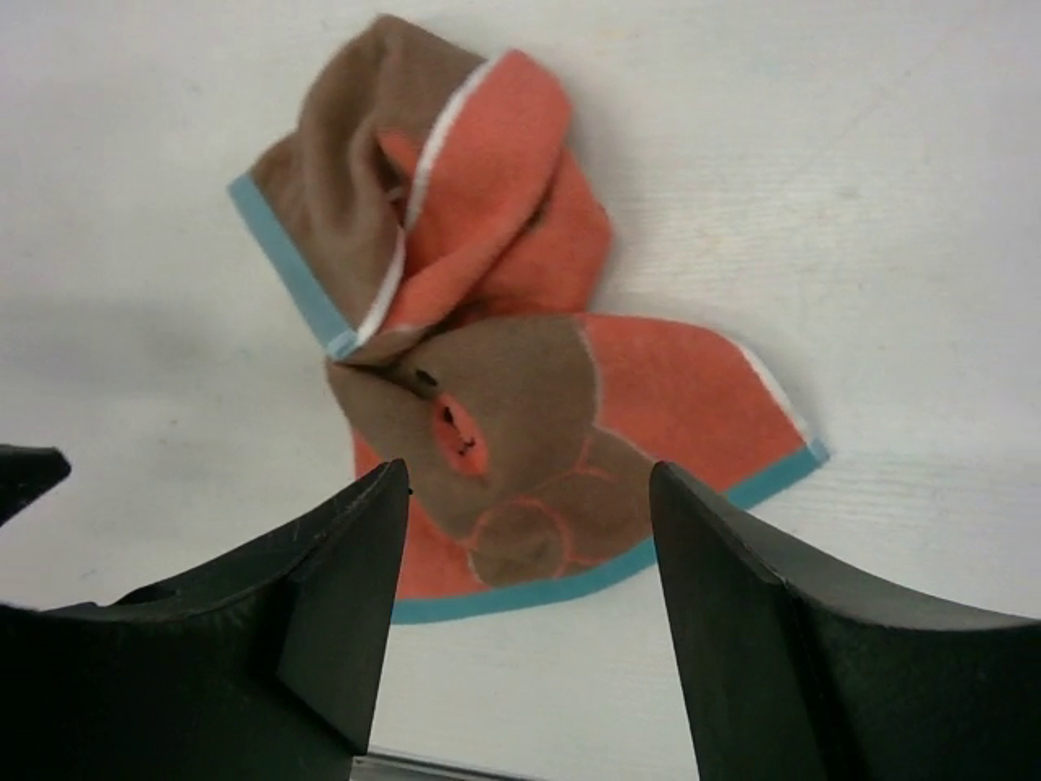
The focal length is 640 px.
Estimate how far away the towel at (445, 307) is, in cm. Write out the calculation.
Real size ≈ 26.4 cm
Edge pixels: (302, 109), (636, 572)
Size in pixels = sqrt((636 - 302)^2 + (572 - 109)^2) = 571 px
Depth = focal length * real size / size in pixels = 640 * 26.4 / 571 = 29.6 cm
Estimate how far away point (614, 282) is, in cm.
29.5
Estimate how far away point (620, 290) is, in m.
0.295
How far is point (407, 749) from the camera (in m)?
0.362
